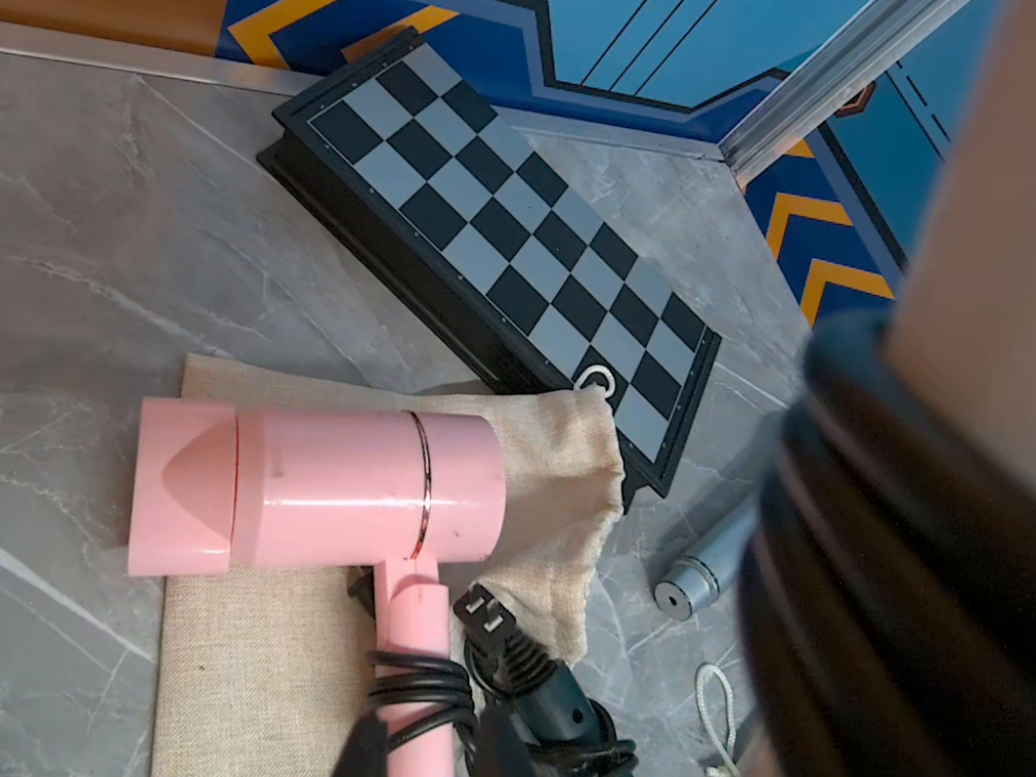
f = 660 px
To be placed on the pink hair dryer, does the chessboard @ (395, 154) have to go down or up in the frame?
down
The pink hair dryer is fixed in place. Closer to the camera or farther from it: which way does the chessboard @ (395, 154) have to go to reach it?
closer
Keeping the camera still, which direction would the pink hair dryer have to move to be centred left-to-right in the image? Answer left or right.
right
